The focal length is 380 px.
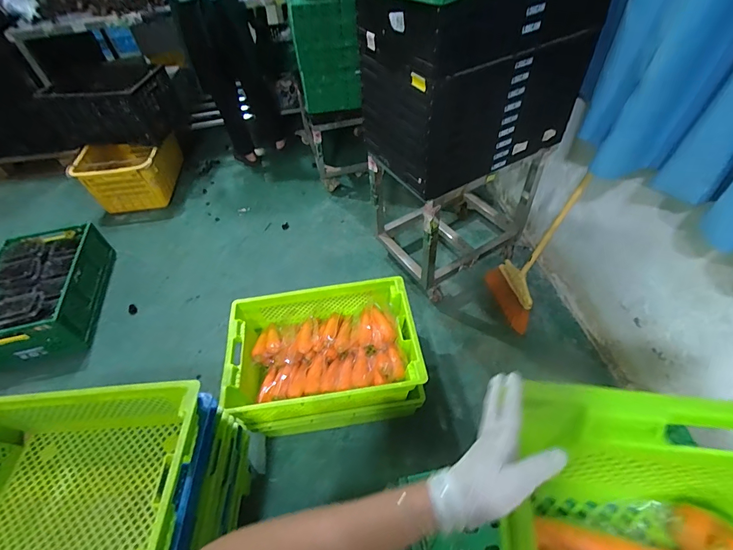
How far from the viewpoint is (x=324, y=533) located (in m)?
0.303

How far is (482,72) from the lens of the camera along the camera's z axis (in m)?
1.017

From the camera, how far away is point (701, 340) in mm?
1023

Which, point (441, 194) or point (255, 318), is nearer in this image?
point (441, 194)

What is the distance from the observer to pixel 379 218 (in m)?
1.742

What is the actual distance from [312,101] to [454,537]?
2.044 meters

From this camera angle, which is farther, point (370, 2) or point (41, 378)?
point (41, 378)

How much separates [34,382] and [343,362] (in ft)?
4.332

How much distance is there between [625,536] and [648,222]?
99.9 cm

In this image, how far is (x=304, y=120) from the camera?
8.997ft

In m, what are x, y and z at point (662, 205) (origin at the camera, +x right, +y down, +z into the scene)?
(0.836, -0.197, 1.075)

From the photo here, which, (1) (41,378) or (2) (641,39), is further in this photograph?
(1) (41,378)

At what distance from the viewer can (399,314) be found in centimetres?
130.1

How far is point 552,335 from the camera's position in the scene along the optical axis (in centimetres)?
151.3

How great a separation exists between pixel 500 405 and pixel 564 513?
0.680 ft

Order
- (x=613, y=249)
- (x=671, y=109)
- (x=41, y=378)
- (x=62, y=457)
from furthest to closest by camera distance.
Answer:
(x=41, y=378) → (x=613, y=249) → (x=62, y=457) → (x=671, y=109)

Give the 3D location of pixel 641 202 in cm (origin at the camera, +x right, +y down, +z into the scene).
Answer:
(83.2, -21.9, 115.4)

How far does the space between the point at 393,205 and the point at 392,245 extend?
0.455m

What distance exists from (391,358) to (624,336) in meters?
0.800

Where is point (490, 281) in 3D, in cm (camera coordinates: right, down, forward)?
(52.5, 2.8, 161.3)

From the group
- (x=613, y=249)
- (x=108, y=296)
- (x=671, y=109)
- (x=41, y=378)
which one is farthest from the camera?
(x=108, y=296)

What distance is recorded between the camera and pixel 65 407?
988mm

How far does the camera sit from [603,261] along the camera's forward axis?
1392 mm
